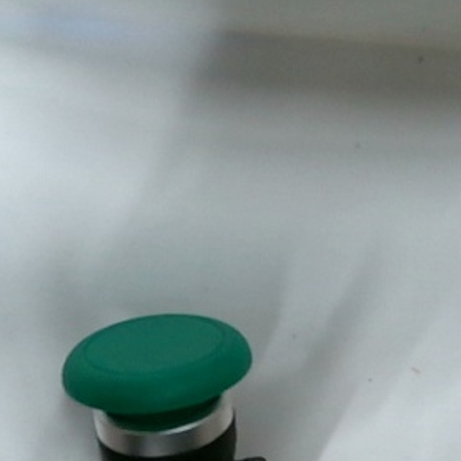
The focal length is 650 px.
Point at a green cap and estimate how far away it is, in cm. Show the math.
Location: (152, 371)
Opposite edges: (64, 372), (245, 372)
Size in pixels = 245 - 64 = 181 px
Physical size ≈ 3.8 cm
Distance = focal length × physical size / size in pixels = 650 × 3.8 / 181 = 13.6 cm
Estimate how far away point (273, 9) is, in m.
0.132
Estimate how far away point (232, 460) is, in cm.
14.1
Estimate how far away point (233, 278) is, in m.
0.195
